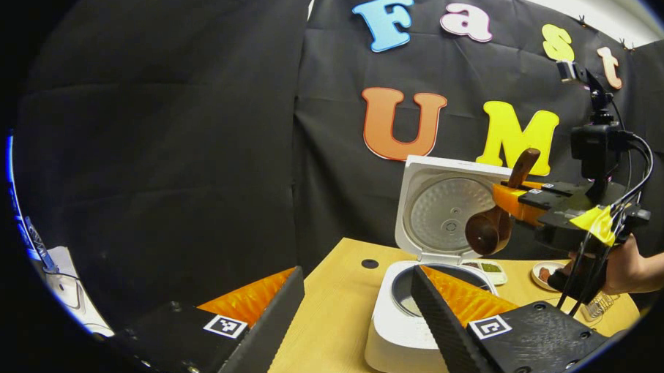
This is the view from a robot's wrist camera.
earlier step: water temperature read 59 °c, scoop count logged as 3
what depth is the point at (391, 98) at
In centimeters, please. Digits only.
78.6
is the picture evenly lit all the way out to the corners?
no, the corners are dark
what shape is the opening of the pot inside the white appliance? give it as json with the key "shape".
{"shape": "round"}
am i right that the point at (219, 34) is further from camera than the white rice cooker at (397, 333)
yes
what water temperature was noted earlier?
the water temperature noted earlier was 59 °c.
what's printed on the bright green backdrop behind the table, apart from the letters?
the backdrop behind the table is actually black, not bright green.
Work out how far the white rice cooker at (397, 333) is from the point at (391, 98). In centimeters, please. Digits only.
81.7
